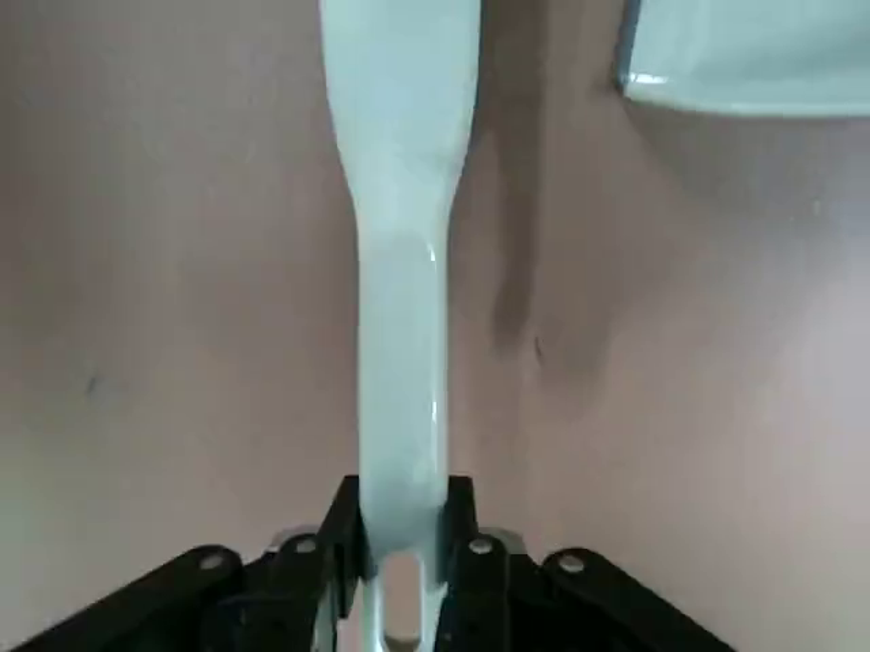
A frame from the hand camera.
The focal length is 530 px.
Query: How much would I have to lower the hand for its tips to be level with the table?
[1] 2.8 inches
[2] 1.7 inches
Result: 1
